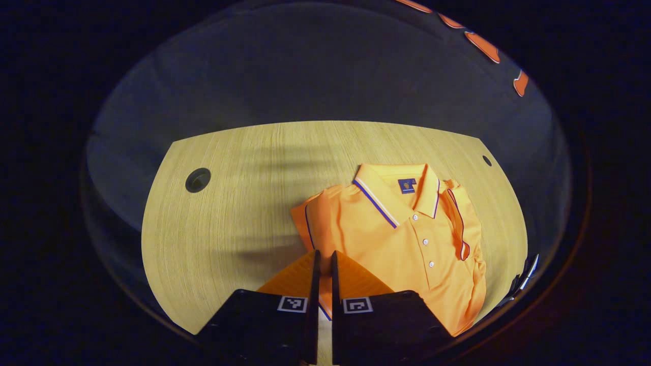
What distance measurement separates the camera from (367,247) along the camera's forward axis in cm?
18.8

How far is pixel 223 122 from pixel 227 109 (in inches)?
1.66

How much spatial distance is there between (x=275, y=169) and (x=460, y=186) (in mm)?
370

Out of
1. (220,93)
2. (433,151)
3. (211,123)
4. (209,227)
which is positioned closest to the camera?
(209,227)

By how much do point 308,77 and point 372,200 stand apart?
0.264m

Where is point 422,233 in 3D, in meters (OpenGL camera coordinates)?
(0.149, -0.081, -0.207)

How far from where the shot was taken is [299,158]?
10.87 inches

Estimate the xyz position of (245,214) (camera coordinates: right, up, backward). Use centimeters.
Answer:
(-11.3, -4.4, -20.9)

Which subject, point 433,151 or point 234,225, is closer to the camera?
point 234,225

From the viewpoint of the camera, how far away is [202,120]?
265 millimetres

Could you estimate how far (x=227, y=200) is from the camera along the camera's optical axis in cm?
21.7

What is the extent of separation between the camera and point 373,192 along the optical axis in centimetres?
23.1

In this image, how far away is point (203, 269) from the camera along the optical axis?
15.1 centimetres

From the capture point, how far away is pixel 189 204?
0.663 ft

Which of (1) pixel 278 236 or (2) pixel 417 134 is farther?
(2) pixel 417 134

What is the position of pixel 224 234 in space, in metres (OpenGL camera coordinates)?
(-0.141, -0.075, -0.188)

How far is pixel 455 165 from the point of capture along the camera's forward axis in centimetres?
32.0

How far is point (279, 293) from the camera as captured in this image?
73 mm

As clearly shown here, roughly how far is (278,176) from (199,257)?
0.637 feet

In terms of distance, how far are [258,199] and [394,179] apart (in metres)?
0.222

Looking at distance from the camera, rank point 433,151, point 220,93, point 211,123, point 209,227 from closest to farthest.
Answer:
point 209,227 → point 220,93 → point 211,123 → point 433,151

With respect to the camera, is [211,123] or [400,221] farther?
[211,123]

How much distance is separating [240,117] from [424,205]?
1.347 feet
